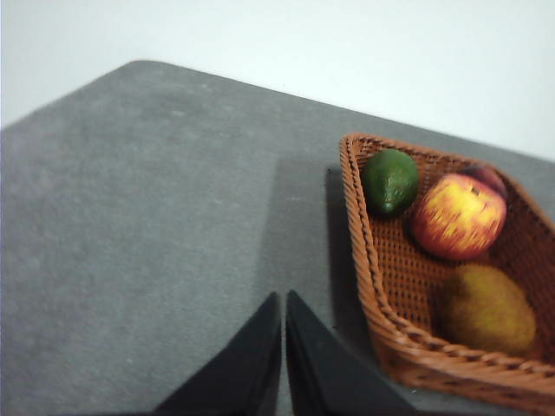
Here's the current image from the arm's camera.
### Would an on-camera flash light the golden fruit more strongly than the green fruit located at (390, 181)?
yes

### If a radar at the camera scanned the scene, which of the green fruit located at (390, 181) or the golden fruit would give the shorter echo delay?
the golden fruit

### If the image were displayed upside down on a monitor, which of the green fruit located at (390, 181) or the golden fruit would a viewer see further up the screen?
the golden fruit

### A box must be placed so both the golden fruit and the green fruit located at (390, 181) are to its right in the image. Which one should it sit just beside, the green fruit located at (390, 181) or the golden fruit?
the green fruit

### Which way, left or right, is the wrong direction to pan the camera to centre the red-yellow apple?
left

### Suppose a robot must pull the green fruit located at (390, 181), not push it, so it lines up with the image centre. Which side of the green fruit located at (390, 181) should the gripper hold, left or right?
left

